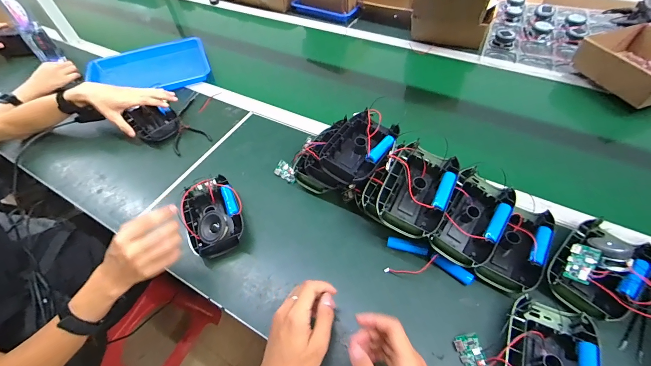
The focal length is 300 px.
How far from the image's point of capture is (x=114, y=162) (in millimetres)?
693

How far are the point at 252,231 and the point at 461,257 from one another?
35.6cm

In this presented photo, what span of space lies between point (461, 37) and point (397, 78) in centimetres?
34.5

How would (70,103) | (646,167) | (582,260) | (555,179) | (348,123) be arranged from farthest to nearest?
1. (555,179)
2. (70,103)
3. (646,167)
4. (348,123)
5. (582,260)

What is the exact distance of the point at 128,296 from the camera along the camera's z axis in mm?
765

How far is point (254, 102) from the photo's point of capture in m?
0.791

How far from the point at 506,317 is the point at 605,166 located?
1.633 feet

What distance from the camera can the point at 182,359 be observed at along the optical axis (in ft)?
3.572

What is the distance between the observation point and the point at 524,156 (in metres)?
0.801

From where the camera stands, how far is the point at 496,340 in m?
0.425

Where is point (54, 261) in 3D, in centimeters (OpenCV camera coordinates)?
(-60.9, 17.6, 68.3)

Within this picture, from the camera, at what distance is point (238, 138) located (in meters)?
0.722

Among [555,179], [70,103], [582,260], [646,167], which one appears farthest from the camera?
[555,179]

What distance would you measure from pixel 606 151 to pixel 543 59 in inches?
11.78

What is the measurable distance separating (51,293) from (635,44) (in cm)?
151.0

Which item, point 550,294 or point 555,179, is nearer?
point 550,294

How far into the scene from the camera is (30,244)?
68.9 centimetres

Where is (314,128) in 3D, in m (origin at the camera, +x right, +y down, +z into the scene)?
(-0.025, -0.127, 0.704)

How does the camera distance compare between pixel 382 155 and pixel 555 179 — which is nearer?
pixel 382 155

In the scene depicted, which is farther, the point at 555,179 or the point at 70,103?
the point at 555,179

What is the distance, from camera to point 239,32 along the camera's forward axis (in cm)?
128.5

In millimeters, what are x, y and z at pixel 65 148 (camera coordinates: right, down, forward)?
(-610, -80, 712)

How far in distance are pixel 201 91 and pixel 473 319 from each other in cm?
81.8
